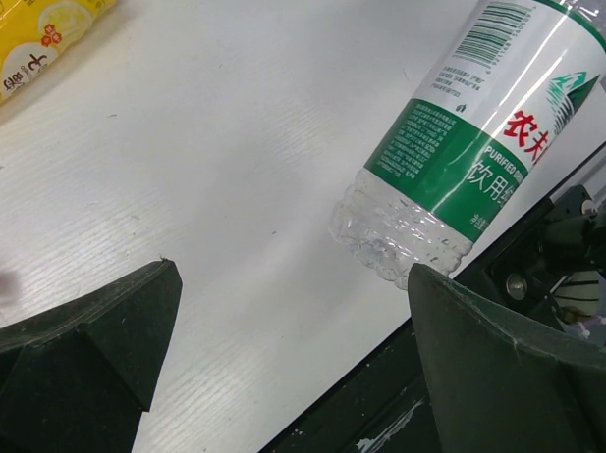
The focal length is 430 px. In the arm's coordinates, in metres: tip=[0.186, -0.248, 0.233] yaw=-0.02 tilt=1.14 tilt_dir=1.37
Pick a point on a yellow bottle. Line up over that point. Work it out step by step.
Yellow bottle: pixel (3, 30)
Where the gripper would land: (206, 295)
Gap right in the picture ~ -0.153 m
Gap up in the picture ~ 0.169 m
Picture right, in the arm's axes = (cos(yaw), sin(yaw)) = (cos(-0.02), sin(-0.02)) = (1.000, -0.020)
Picture up, in the arm's axes = (-sin(yaw), cos(yaw)) = (0.020, 1.000)
Move = gap right * picture right + gap up * picture up = -0.153 * (1.000, -0.020) + 0.169 * (0.020, 1.000) = (-0.150, 0.172) m
Goal = tip + move = (0.186, -0.248) + (-0.150, 0.172) = (0.036, -0.076) m
Length of the move = sqrt((-0.150)**2 + 0.172**2) = 0.228 m
Lined up before the move (within 0.02 m)? 0.228 >= 0.02, so no
